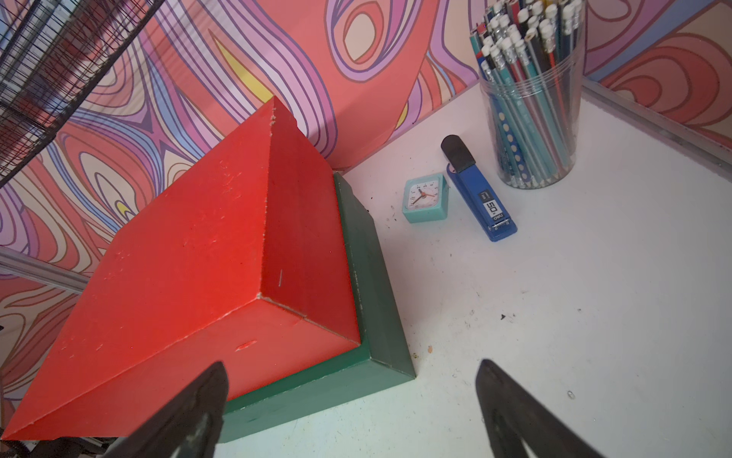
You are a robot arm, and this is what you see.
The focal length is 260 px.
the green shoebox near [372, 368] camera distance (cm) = 23.3
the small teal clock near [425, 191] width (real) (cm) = 6.7
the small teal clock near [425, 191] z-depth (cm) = 39.8
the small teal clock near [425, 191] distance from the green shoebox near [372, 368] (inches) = 10.1
